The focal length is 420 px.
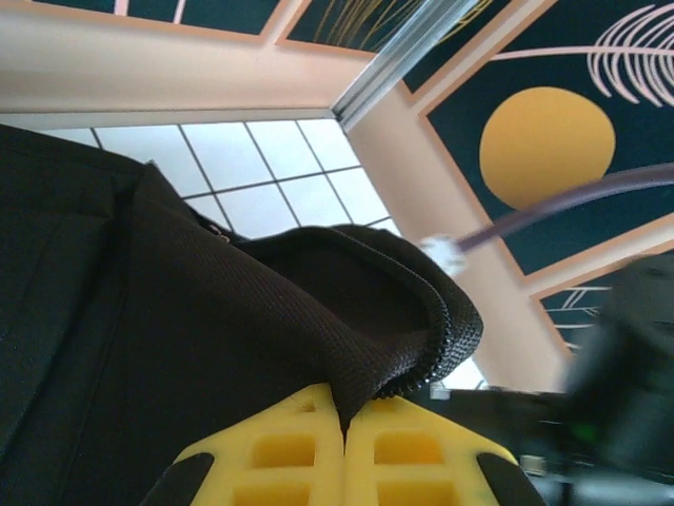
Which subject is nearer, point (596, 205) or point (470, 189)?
point (596, 205)

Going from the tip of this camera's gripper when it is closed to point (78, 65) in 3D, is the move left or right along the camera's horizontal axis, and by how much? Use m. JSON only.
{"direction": "left", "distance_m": 0.248}

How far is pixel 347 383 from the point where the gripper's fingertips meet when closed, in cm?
1.7

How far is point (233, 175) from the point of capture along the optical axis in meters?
0.525

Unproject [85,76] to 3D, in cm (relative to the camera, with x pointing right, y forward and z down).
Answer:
(-24.9, 41.1, -17.8)

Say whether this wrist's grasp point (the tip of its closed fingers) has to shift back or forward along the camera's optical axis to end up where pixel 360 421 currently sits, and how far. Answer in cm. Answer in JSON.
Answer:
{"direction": "back", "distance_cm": 2.0}

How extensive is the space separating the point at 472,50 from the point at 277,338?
2.130 feet

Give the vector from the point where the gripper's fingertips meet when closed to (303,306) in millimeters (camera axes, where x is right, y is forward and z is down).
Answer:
(-9, 5, -22)

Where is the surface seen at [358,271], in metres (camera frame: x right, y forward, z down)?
(0.006, 0.111, 0.004)

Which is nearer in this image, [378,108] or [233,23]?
[233,23]

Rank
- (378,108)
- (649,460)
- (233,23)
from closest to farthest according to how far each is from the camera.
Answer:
1. (649,460)
2. (233,23)
3. (378,108)

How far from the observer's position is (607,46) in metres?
0.516

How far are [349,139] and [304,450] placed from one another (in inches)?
29.85

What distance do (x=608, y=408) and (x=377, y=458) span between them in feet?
0.392

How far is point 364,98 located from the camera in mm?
737

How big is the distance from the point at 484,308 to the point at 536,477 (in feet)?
1.865

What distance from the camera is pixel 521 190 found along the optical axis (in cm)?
62.8

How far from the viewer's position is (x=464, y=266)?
2.338 ft

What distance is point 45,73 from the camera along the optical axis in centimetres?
38.5

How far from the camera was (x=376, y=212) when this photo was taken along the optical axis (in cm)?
67.8

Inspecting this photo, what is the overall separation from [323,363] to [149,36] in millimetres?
441

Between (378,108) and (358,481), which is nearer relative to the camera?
(358,481)

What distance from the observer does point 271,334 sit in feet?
0.345

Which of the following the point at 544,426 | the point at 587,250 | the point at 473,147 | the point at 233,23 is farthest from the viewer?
the point at 473,147

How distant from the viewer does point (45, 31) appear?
13.77 inches

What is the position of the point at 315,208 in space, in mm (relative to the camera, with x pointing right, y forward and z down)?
(-28, 592, -67)
